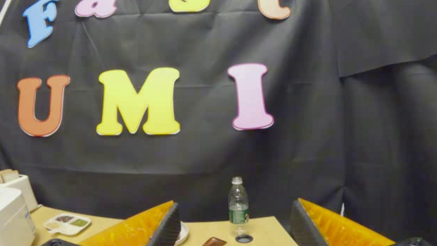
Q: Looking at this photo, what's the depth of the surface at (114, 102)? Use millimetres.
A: 884 mm.
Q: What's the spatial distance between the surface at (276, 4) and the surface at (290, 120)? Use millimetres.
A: 673 mm.
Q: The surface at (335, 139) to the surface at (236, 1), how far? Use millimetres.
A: 898 mm.
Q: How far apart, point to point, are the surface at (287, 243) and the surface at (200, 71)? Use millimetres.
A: 811 mm.
